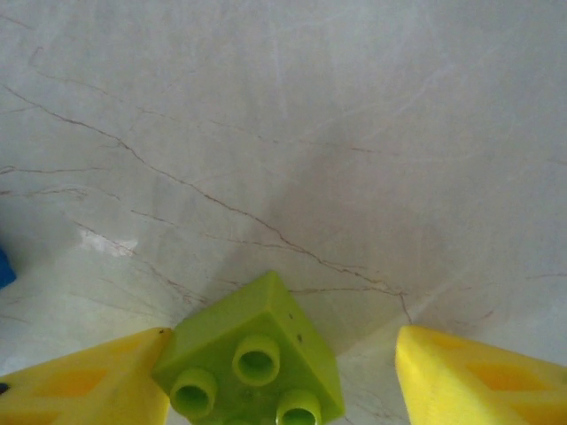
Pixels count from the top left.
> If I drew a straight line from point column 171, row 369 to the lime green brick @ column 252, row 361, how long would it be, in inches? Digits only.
0.7
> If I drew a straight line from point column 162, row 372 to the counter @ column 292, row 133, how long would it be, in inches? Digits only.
2.3
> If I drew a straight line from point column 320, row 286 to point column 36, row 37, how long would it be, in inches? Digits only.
3.4
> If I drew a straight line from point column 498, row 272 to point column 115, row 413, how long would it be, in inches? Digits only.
3.5
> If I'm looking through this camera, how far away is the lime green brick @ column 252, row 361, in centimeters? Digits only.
6.9
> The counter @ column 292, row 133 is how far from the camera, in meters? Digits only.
0.079
